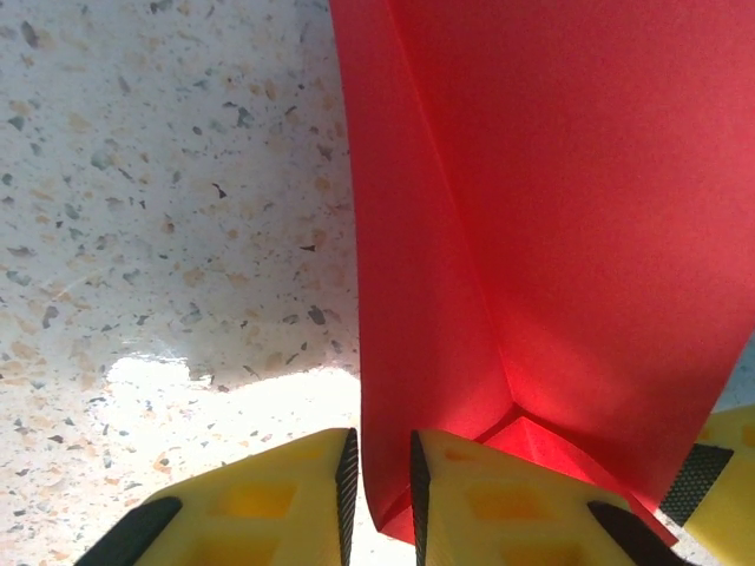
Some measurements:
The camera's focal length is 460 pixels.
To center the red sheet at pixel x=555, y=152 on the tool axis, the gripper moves 3.1 cm right and 5.6 cm up.
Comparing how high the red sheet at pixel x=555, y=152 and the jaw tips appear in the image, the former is higher.
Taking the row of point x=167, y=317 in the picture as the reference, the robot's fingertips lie below it.
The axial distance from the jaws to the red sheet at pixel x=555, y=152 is 1.9 cm.
